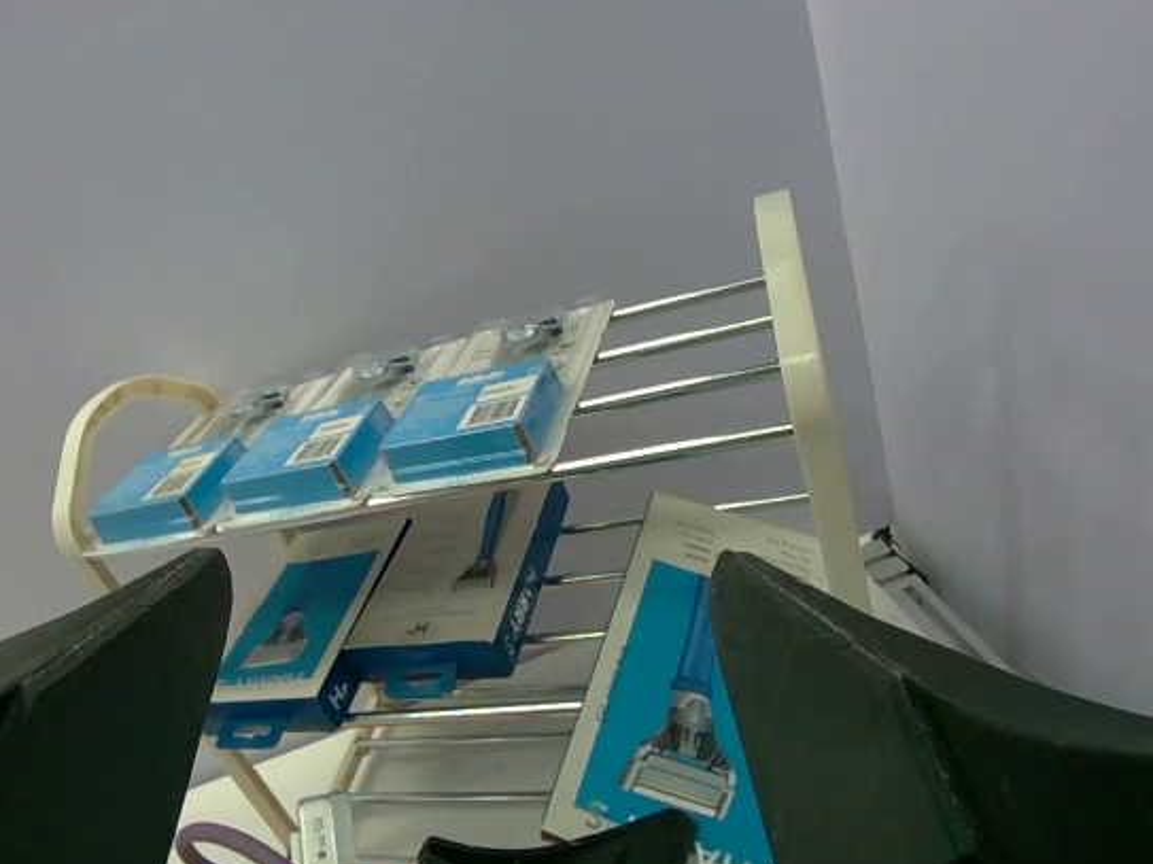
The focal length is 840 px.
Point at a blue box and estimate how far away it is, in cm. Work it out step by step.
Position in the image: (480, 421)
Edges: (383, 441), (564, 405)
Size in the image = sqrt((564 - 383)^2 + (441 - 405)^2) = 185 px
True size: about 9.5 cm
Distance from the camera = focal length * true size / size in the image = 840 * 9.5 / 185 = 43.1 cm
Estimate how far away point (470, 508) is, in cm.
64.6
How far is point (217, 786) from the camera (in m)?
0.82
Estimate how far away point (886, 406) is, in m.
0.72
